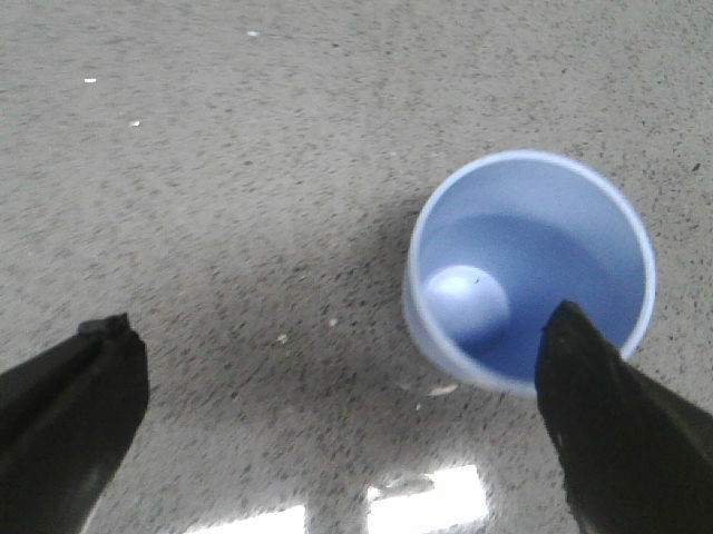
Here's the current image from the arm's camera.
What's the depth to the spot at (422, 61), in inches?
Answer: It's roughly 12.5 in from the lens.
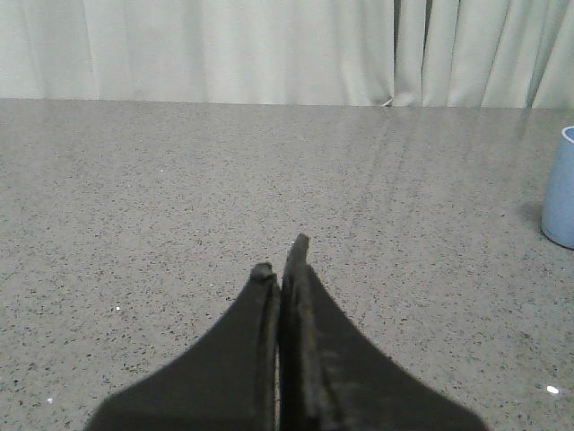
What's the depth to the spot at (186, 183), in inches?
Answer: It's roughly 20.4 in from the lens.
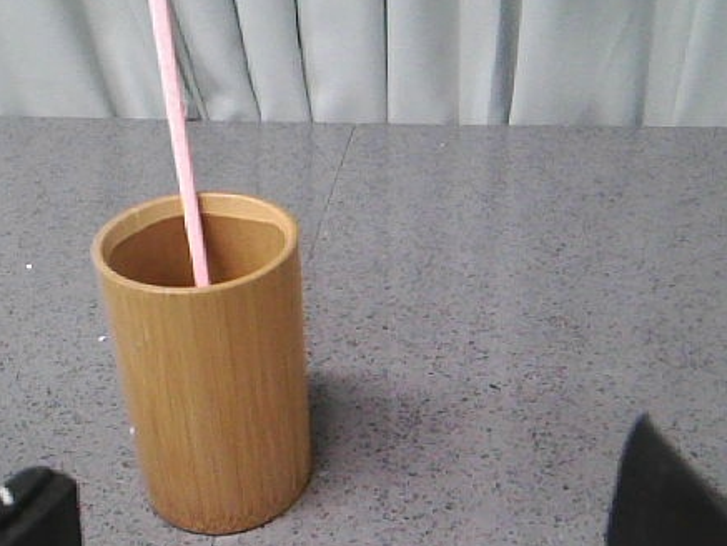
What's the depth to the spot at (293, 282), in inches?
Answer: It's roughly 12.7 in from the lens.
